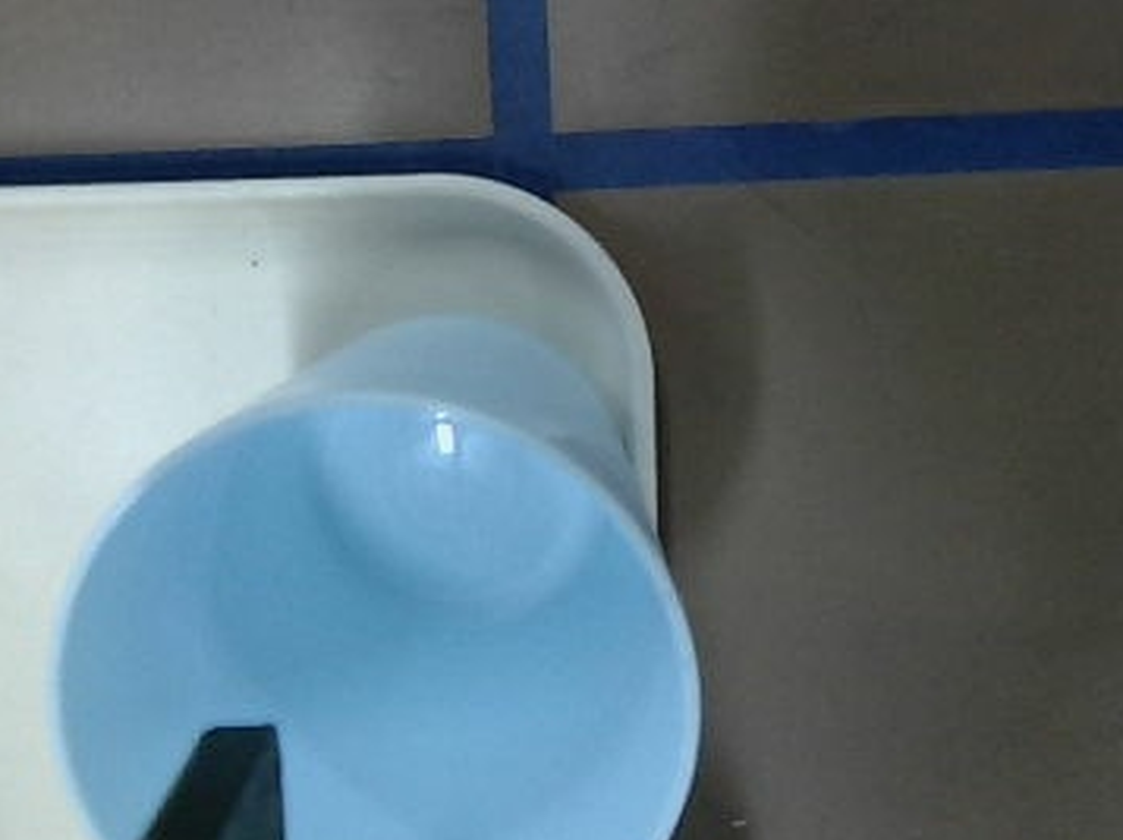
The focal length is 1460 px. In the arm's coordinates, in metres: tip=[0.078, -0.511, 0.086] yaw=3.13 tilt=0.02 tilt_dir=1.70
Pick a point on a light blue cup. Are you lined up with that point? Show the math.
Light blue cup: pixel (401, 567)
Going straight down, the gripper lands at: (701, 487)
Error right in the picture ≈ -0.053 m
Error up in the picture ≈ -0.013 m
Picture right, in the arm's axes = (cos(yaw), sin(yaw)) = (cos(3.13), sin(3.13)) = (-1.000, 0.012)
Picture up, in the arm's axes = (-sin(yaw), cos(yaw)) = (-0.012, -1.000)
Move = error right · picture right + error up · picture up = -0.053 · (-1.000, 0.012) + (-0.013) · (-0.012, -1.000) = (0.053, 0.012) m
Target = tip + move = (0.078, -0.511) + (0.053, 0.012) = (0.131, -0.499) m
Distance to move = √(0.053² + 0.012²) = 0.054 m
Lined up (within 0.02 m)? 0.054 ≥ 0.02, so no
